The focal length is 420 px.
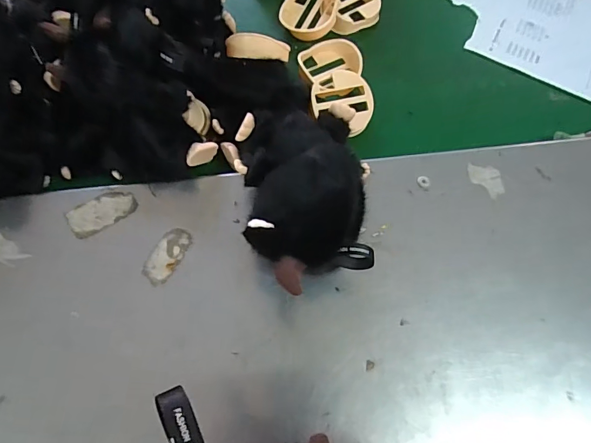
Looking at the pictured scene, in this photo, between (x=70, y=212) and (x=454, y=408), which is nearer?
(x=454, y=408)

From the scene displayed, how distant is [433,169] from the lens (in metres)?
0.33

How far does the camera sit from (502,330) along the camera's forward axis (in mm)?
291

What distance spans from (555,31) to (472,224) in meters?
0.26

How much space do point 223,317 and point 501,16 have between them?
16.01 inches

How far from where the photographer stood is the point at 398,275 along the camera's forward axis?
30.2 cm

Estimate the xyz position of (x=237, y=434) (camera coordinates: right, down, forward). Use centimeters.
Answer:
(-3.6, 13.1, 25.8)

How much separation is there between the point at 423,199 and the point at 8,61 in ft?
1.08

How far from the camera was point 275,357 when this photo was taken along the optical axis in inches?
10.99

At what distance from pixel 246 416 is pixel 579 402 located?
0.708 ft

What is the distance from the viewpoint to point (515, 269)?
1.005 feet

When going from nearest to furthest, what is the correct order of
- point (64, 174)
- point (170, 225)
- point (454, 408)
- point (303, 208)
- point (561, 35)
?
point (303, 208), point (454, 408), point (170, 225), point (64, 174), point (561, 35)

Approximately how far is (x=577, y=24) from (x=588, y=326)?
0.32 meters

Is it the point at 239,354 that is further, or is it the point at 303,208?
the point at 239,354

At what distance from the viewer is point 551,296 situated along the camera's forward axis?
29.9 centimetres

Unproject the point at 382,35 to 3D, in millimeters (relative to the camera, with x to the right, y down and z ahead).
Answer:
(86, -183, 412)

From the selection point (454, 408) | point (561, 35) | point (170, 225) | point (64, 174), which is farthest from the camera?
point (561, 35)

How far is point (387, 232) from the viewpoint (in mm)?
313

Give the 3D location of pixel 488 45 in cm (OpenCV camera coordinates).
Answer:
(19.3, -17.6, 41.8)

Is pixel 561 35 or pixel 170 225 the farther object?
pixel 561 35

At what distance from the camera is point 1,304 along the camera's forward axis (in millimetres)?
284

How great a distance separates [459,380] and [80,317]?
25.7cm

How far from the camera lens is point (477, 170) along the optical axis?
0.34 metres
